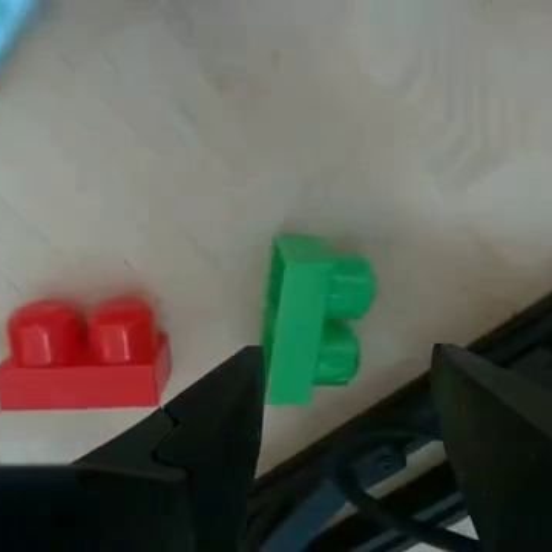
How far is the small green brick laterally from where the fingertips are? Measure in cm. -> Left 0.2 centimeters
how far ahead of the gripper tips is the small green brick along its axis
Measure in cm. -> 7.8 centimeters
